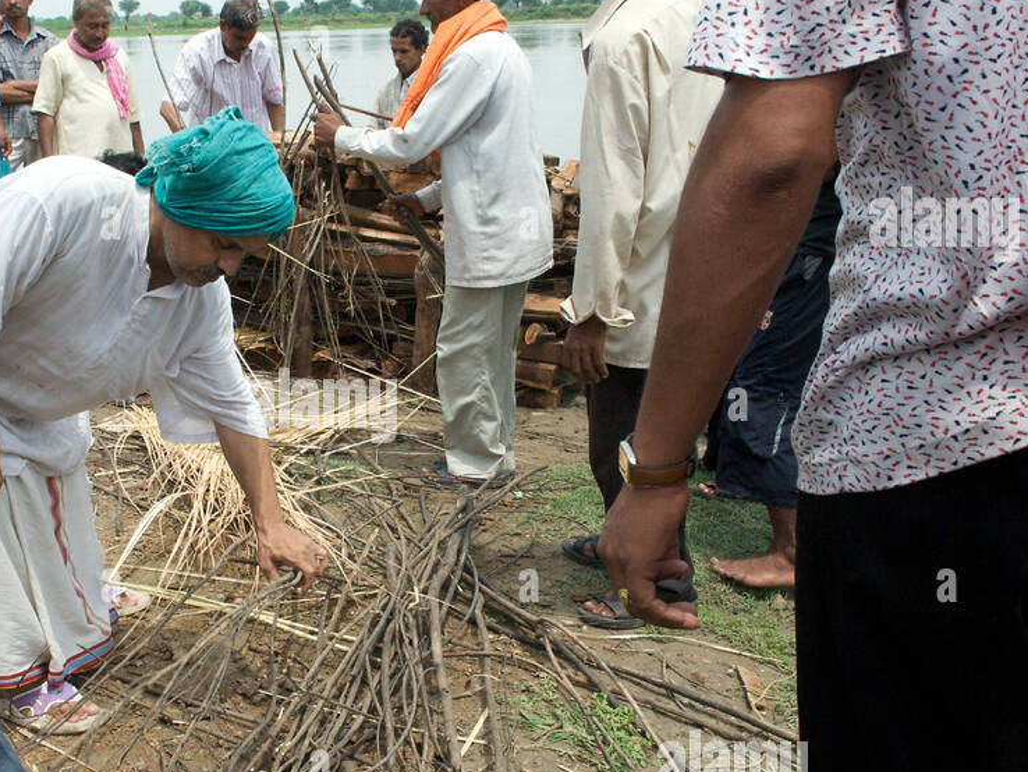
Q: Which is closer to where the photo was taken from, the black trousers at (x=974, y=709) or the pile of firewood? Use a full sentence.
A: Of the two, the black trousers at (x=974, y=709) and the pile of firewood, the one nearest the camera is the black trousers.
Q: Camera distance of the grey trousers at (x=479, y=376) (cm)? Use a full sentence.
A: Along the camera's viewing axis, the grey trousers at (x=479, y=376) is 370 cm out.
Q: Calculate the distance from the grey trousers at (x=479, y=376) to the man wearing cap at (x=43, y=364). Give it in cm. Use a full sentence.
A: The distance separating the grey trousers at (x=479, y=376) and the man wearing cap at (x=43, y=364) is roughly 160 cm.
